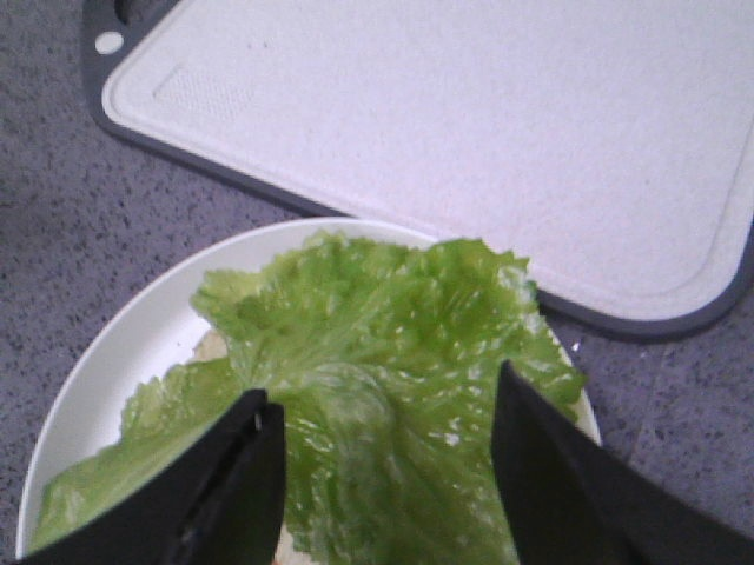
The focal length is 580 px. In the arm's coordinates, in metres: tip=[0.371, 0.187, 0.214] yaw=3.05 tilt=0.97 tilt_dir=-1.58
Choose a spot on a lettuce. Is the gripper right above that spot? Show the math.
Lettuce: pixel (377, 389)
Where the gripper would land: (410, 492)
Error right in the image ≈ -0.008 m
Error up in the image ≈ 0.027 m
Image right, in the arm's axes = (cos(yaw), sin(yaw)) = (cos(3.05), sin(3.05)) = (-0.996, 0.091)
Image up, in the arm's axes = (-sin(yaw), cos(yaw)) = (-0.091, -0.996)
Move = error right × image right + error up × image up = -0.008 × (-0.996, 0.091) + 0.027 × (-0.091, -0.996) = (0.006, -0.028) m
Target = tip + move = (0.371, 0.187) + (0.006, -0.028) = (0.377, 0.159) m
Length of the move = √(0.006² + (-0.028)²) = 0.029 m
Lined up (within 0.02 m)? 0.029 ≥ 0.02, so no
